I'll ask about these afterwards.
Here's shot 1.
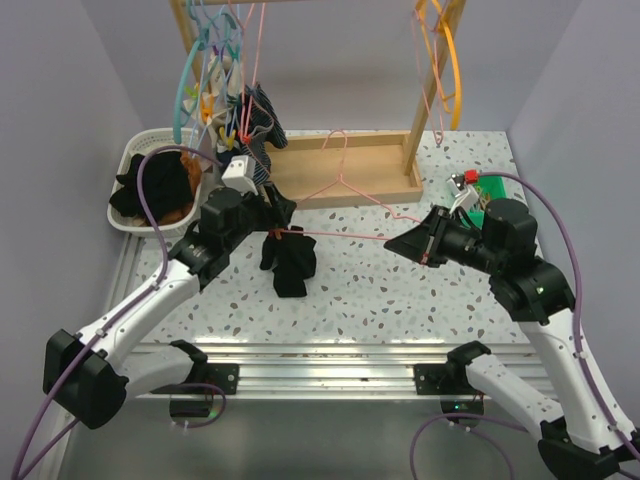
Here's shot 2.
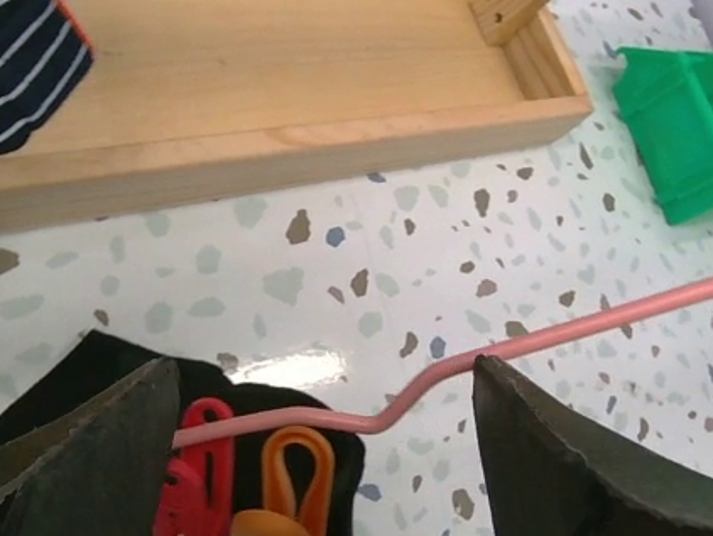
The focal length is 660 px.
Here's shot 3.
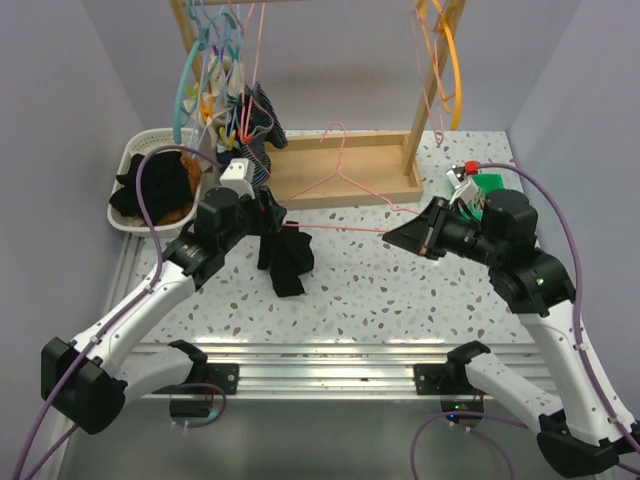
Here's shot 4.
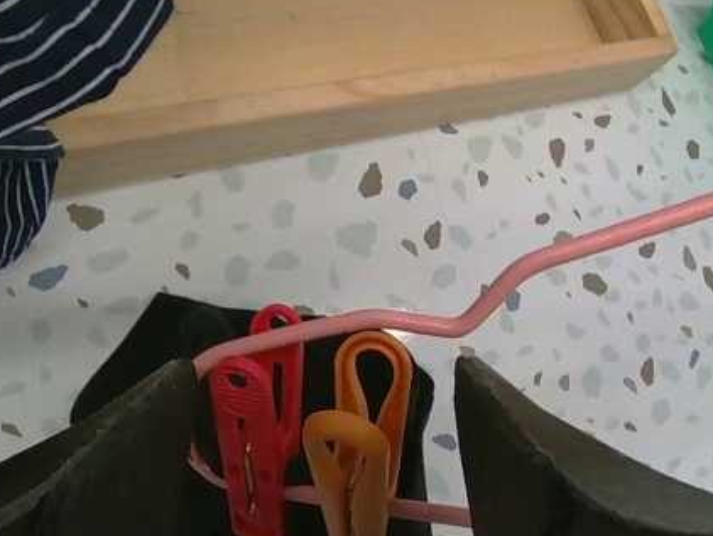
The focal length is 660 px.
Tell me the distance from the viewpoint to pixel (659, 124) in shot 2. 58.9 cm.
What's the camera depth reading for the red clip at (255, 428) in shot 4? 16.1 cm.
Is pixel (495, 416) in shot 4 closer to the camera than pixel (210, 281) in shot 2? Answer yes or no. Yes.
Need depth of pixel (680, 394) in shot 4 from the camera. 46.1 cm.
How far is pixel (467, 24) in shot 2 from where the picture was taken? 55.9 cm.
